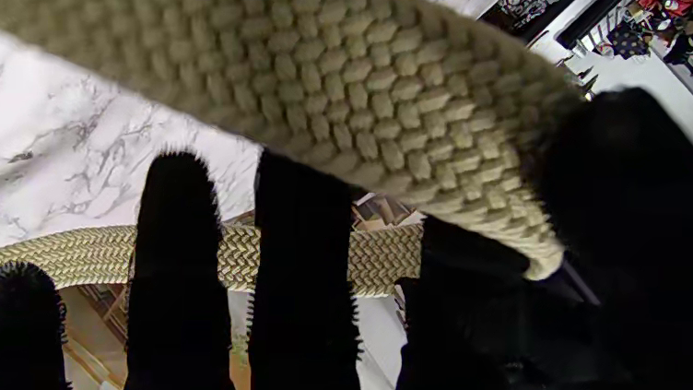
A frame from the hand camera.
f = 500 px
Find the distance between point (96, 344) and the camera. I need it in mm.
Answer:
764mm
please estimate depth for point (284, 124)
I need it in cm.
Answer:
7.5cm
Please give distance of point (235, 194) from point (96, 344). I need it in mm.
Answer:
347mm
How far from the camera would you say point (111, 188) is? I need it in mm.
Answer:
405mm
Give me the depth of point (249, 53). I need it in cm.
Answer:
7.3cm
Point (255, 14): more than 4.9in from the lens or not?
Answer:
no
